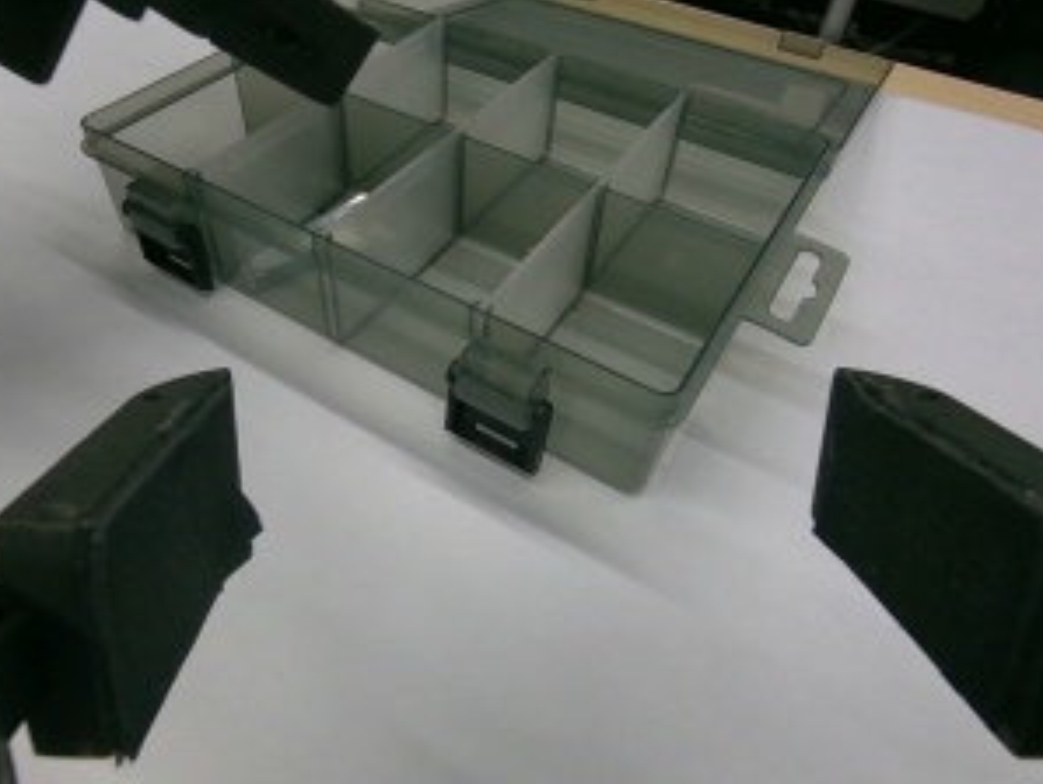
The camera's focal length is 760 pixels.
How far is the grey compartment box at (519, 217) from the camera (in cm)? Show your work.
Physical size ≈ 22.1 cm
Edges: (106, 109), (831, 299)
Size in pixels = √((831 - 106)² + (299 - 109)²) = 749 px
Depth = focal length · physical size / size in pixels = 760 · 22.1 / 749 = 22.4 cm
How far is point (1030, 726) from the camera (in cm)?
6.6
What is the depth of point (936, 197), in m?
0.286
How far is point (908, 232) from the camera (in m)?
0.272
